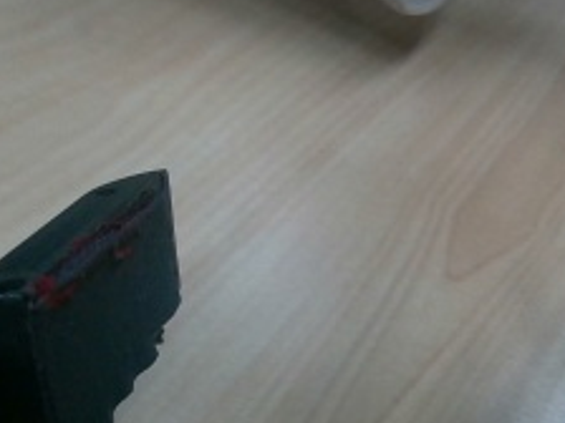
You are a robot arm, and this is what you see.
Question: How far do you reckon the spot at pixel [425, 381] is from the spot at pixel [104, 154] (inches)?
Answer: Best guess: 4.8 in.

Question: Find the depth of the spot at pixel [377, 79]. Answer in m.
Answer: I'd say 0.207 m.

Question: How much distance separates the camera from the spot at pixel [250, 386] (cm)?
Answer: About 13.4 cm from the camera.

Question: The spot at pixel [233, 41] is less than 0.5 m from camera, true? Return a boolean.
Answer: True

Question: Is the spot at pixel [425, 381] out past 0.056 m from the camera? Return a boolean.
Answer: True

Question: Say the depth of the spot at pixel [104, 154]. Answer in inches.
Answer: The depth is 7.3 in.

